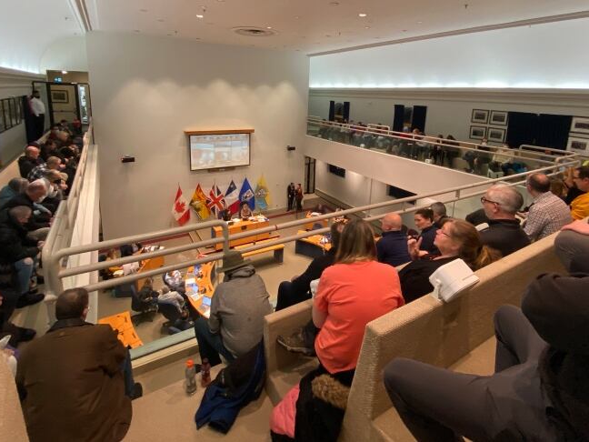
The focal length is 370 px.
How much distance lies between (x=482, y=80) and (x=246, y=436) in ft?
40.0

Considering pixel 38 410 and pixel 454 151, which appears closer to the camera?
pixel 38 410

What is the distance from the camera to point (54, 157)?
6254 millimetres

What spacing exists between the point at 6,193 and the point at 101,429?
4.51 m

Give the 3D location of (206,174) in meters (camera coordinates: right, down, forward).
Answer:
(-3.03, -1.63, 13.11)

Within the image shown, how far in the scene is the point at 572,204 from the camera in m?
3.88

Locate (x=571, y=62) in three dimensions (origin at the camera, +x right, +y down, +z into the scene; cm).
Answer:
(694, -397, 883)

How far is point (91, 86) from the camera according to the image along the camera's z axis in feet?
35.9

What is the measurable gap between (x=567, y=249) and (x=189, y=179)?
12.3 metres

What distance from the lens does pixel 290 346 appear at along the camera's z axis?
2334mm

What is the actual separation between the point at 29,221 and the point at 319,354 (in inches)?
154

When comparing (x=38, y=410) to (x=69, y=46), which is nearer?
(x=38, y=410)

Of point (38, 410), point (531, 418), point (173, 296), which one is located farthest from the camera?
point (173, 296)

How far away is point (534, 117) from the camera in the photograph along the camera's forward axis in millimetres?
9755

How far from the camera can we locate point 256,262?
998 centimetres

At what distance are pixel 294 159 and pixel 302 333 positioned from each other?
508 inches

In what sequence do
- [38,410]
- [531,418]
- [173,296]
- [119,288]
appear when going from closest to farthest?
[531,418], [38,410], [173,296], [119,288]

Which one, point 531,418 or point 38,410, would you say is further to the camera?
point 38,410

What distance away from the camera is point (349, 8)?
23.2 feet

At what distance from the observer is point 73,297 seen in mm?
2050

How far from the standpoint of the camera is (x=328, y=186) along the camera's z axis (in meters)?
16.8

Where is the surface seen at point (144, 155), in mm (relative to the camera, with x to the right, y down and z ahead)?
(-4664, -2066, 11932)

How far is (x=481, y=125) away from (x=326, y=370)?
1149 centimetres
